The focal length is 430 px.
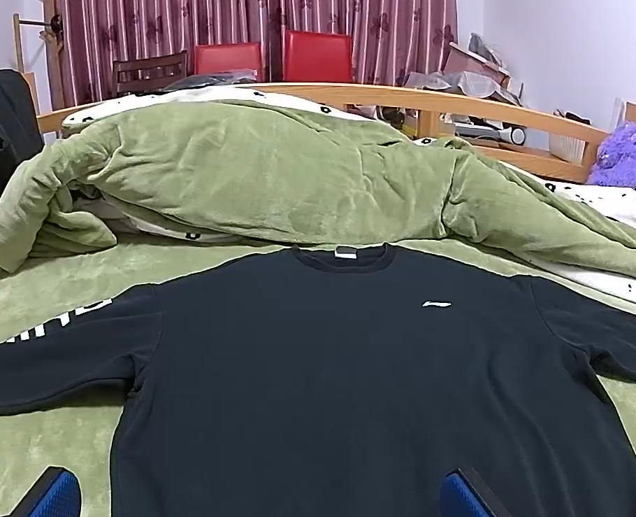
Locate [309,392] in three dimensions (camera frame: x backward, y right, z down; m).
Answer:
(-0.425, -0.007, 0.136)

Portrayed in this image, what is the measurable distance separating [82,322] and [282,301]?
0.276 metres

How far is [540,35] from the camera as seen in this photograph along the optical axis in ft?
5.917

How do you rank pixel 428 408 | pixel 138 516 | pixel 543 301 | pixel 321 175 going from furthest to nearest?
pixel 321 175
pixel 543 301
pixel 428 408
pixel 138 516

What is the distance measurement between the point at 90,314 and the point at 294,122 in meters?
0.594

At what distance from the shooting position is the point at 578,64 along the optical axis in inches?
61.67

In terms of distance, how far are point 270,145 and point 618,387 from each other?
722 mm

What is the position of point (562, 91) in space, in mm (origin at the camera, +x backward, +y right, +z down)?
(-1723, 1173, -852)

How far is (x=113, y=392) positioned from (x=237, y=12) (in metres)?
2.243

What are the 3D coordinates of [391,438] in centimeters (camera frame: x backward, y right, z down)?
(-37.5, 7.2, 16.5)

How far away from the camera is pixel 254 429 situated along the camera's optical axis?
376 millimetres

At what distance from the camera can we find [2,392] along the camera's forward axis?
15.25 inches

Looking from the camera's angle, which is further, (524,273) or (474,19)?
(474,19)

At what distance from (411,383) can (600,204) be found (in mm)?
763

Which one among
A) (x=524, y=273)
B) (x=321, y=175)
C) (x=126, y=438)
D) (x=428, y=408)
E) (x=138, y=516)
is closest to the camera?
(x=138, y=516)

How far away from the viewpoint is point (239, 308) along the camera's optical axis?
21.78 inches

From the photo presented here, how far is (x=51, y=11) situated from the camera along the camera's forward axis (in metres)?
1.872

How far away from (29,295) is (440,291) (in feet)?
2.183

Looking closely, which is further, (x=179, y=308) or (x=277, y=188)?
(x=277, y=188)

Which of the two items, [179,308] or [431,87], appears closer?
[179,308]

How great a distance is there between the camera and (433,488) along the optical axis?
31.9cm

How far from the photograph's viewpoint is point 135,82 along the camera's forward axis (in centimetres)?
209.8

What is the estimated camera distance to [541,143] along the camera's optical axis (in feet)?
6.532
